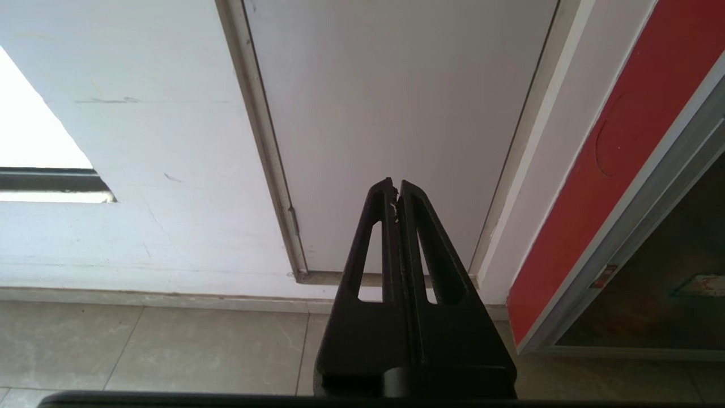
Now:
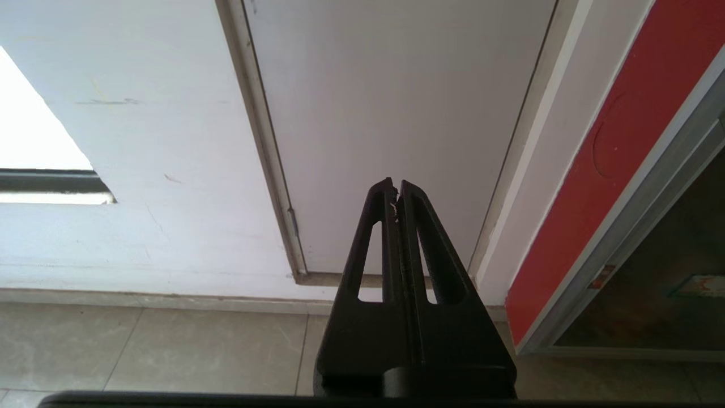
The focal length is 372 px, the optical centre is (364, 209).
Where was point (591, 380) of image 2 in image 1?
[592, 379]
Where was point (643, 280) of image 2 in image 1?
[645, 280]
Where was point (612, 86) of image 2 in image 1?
[615, 84]
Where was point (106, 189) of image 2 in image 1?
[106, 188]
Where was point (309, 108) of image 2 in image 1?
[309, 107]
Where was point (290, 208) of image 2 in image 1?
[290, 208]
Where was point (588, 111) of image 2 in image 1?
[591, 110]
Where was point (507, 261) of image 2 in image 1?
[508, 260]
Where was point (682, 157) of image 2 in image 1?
[686, 156]
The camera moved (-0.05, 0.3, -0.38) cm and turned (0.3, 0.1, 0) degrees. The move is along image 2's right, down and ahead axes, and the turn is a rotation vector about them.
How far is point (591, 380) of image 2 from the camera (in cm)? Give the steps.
Same point in image 1: (592, 379)
Lens distortion: small
With the camera's turn undone = (592, 379) rotated by (-0.3, -0.1, 0) degrees = (592, 381)
Parallax in x = 592 − 591 = 1 px, too small to triangulate
Depth ≈ 109.7 cm
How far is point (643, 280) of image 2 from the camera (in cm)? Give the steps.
Same point in image 1: (645, 280)
Lens distortion: small
With the camera's turn undone = (645, 280) rotated by (-0.3, -0.1, 0) degrees = (644, 282)
Parallax in y = 282 − 280 = 2 px, too small to triangulate
Depth ≈ 74.7 cm
